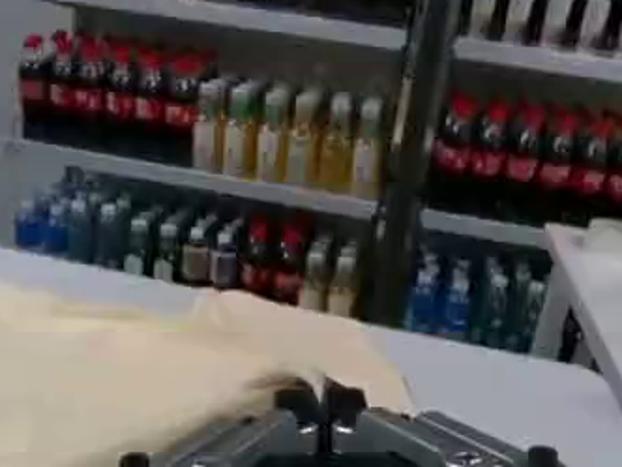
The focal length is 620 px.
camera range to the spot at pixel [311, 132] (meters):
1.4
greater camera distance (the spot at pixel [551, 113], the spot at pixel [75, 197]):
spot at pixel [75, 197]
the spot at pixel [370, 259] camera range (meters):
1.4
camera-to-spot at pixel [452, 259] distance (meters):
1.5
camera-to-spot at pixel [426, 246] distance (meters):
1.5
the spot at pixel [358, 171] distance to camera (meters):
1.4
